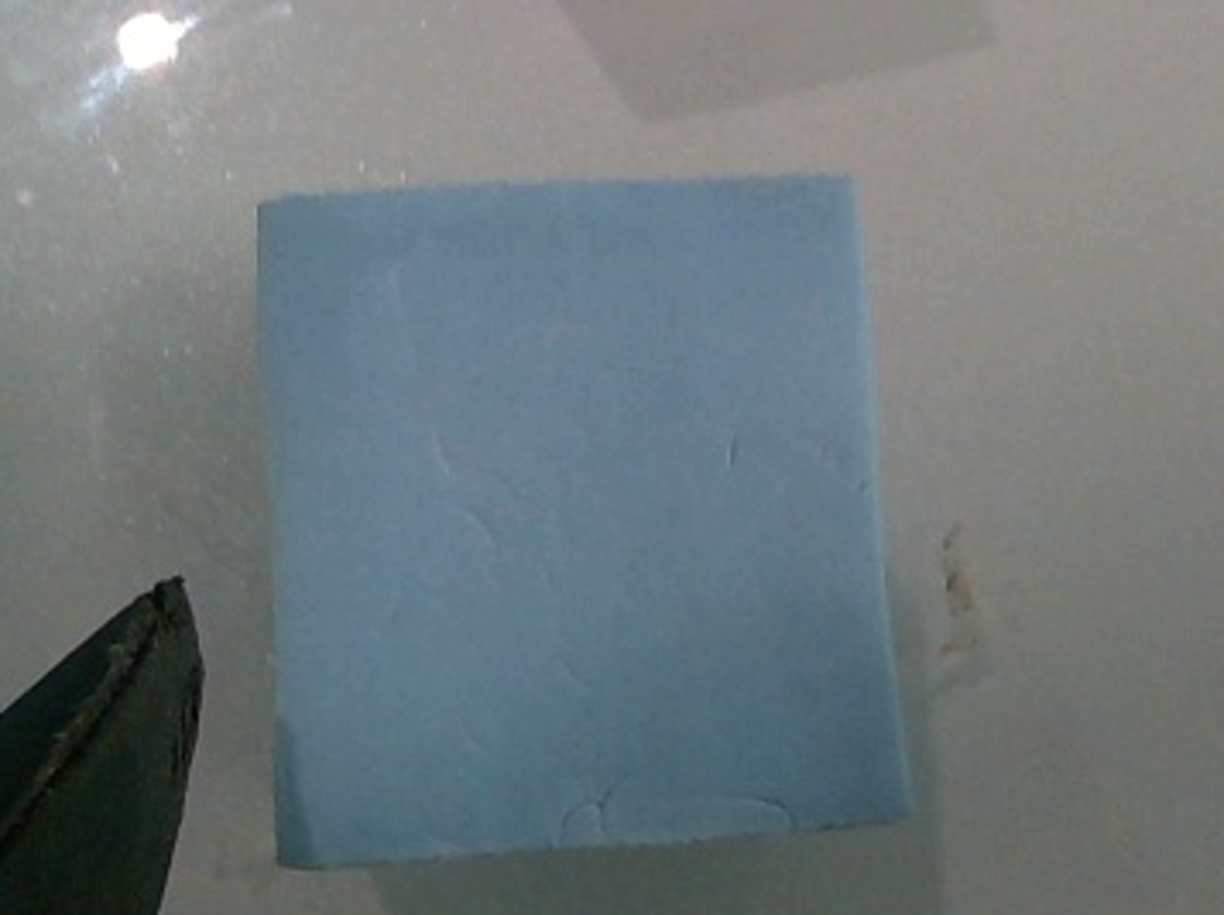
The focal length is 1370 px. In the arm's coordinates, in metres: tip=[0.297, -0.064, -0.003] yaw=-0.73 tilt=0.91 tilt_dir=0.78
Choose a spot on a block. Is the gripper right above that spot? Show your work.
Block: at (577, 505)
Where the gripper would land: (674, 609)
Offset right in the image ≈ -0.009 m
Offset up in the image ≈ 0.010 m
Image right, in the arm's axes = (cos(yaw), sin(yaw)) = (cos(-0.73), sin(-0.73)) = (0.745, -0.667)
Image up, in the arm's axes = (-sin(yaw), cos(yaw)) = (0.667, 0.745)
Move = offset right * image right + offset up * image up = -0.009 * (0.745, -0.667) + 0.010 * (0.667, 0.745) = (0.000, 0.013) m
Target = tip + move = (0.297, -0.064) + (0.000, 0.013) = (0.297, -0.051) m
Length of the move = sqrt(0.000^2 + 0.013^2) = 0.013 m
Lined up (within 0.02 m)? 0.013 < 0.02, so yes
